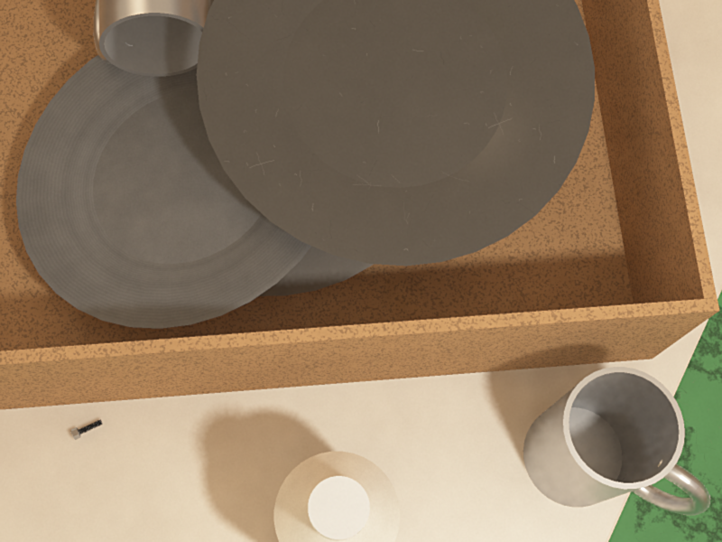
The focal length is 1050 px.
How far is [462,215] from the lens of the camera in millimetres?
615

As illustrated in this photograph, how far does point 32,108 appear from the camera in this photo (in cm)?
71.7

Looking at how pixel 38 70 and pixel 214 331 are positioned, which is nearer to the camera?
pixel 214 331

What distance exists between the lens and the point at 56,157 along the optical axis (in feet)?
2.240

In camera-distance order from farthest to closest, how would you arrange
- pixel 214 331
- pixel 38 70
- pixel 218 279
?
pixel 38 70 > pixel 214 331 > pixel 218 279

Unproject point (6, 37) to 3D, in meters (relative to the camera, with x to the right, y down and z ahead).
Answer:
(-0.248, -0.163, 0.732)

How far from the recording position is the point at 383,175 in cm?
62.7

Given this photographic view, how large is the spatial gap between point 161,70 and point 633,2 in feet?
0.988

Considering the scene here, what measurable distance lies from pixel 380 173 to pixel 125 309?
173mm

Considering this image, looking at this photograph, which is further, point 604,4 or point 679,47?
point 679,47

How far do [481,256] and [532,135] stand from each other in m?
0.102

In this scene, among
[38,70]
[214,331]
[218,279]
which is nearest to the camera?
[218,279]

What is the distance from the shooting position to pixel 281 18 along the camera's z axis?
0.643 m

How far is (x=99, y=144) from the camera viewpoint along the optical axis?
688 mm

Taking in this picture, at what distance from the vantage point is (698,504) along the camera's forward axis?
574mm

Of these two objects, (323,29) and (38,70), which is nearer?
(323,29)

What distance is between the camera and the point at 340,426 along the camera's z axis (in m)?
0.663

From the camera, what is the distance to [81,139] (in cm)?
68.8

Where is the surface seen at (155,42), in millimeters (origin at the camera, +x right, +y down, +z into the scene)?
(-134, -149, 681)

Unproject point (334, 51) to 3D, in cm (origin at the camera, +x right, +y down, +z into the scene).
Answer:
(-1.6, -13.5, 64.3)

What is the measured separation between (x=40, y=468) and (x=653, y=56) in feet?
1.475

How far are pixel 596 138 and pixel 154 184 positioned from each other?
30.3 cm

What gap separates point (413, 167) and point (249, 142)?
99mm
